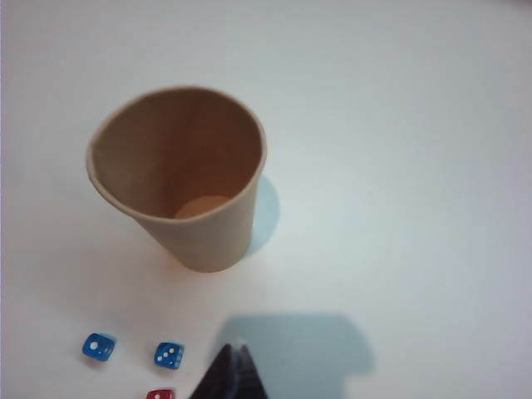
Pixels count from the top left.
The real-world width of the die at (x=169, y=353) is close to 0.014 meters.
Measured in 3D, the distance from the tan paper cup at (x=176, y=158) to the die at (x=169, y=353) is 0.106 meters.
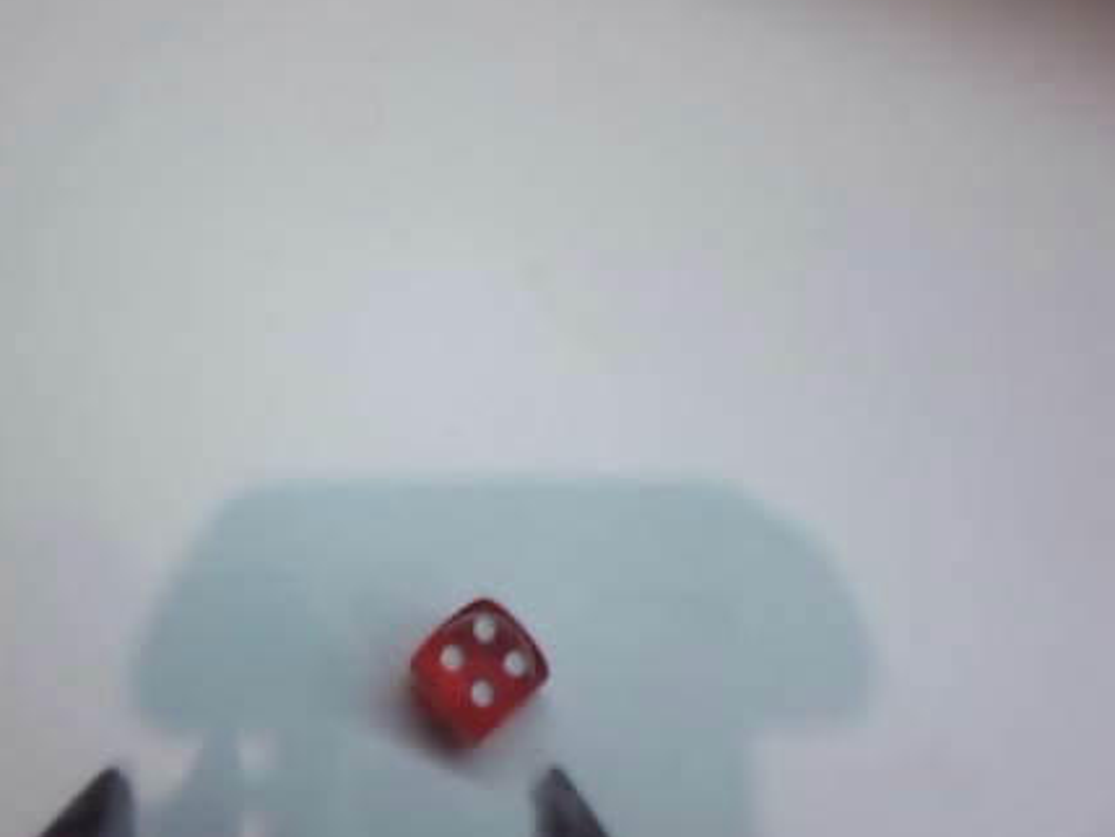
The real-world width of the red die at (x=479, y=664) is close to 0.014 meters.
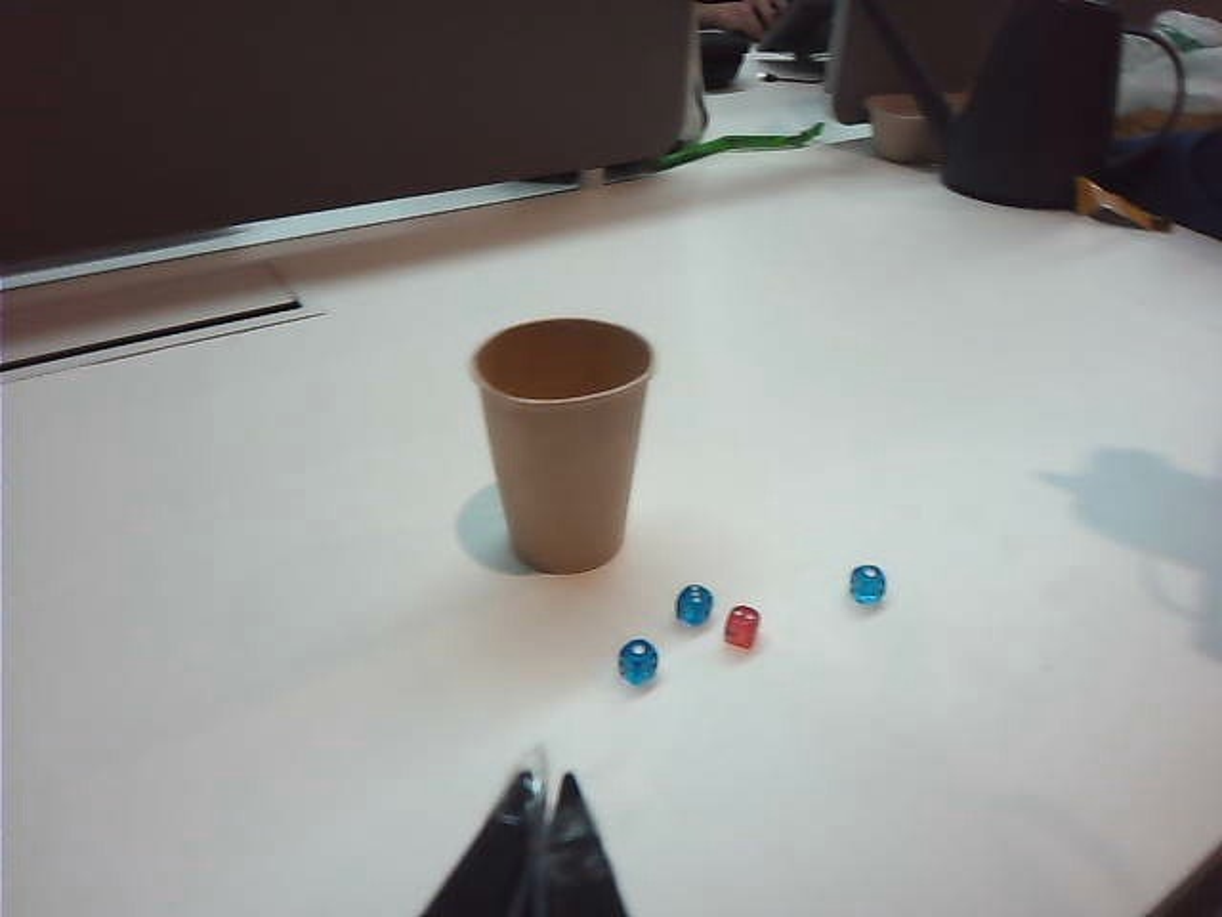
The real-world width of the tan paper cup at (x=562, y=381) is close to 0.058 meters.
